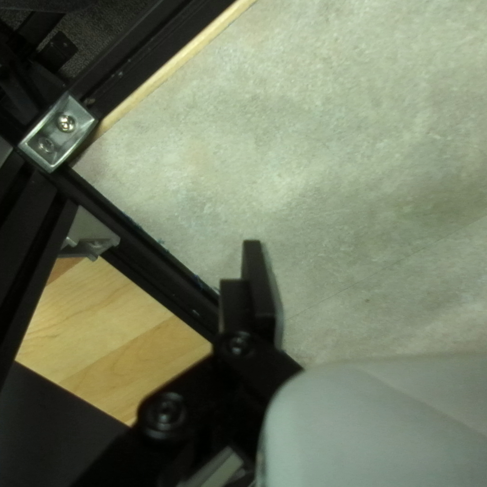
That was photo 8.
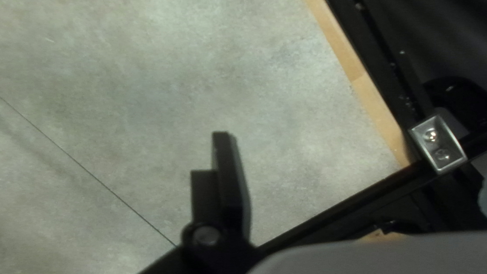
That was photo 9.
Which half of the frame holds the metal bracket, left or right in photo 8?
left
